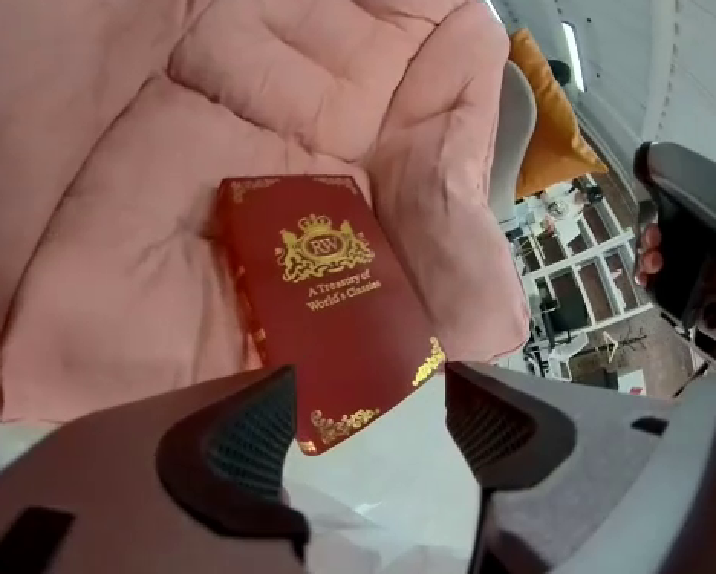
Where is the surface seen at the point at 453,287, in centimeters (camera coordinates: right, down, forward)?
(12.0, 0.2, 27.8)

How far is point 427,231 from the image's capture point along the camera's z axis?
29.4 cm

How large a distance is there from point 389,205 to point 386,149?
0.123 m

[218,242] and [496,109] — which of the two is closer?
[218,242]

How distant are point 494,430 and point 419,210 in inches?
11.41

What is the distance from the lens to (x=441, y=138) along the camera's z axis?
0.304m

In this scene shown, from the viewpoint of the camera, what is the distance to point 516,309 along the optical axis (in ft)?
0.852

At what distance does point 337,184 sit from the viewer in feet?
0.908

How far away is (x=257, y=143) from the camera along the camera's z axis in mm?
268

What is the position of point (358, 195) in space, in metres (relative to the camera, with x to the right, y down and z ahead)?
(0.000, -0.121, 0.290)

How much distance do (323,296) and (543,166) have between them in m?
0.486

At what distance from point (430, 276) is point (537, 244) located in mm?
3817

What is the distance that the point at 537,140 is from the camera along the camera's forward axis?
1.033 ft

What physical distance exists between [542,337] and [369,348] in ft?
11.771

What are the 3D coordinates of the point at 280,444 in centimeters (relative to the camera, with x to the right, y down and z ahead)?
(-3.1, 6.3, 8.3)

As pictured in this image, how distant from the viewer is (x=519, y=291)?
0.264 metres

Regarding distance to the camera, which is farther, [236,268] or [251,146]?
[251,146]

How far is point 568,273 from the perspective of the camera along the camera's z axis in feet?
8.653

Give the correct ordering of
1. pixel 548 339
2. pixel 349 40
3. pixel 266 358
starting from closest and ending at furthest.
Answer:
pixel 266 358, pixel 349 40, pixel 548 339

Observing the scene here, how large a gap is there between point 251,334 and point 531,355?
3682mm

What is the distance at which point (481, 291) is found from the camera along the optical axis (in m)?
0.265

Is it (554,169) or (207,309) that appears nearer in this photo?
(207,309)

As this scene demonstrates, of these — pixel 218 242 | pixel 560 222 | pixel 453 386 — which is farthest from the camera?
pixel 560 222
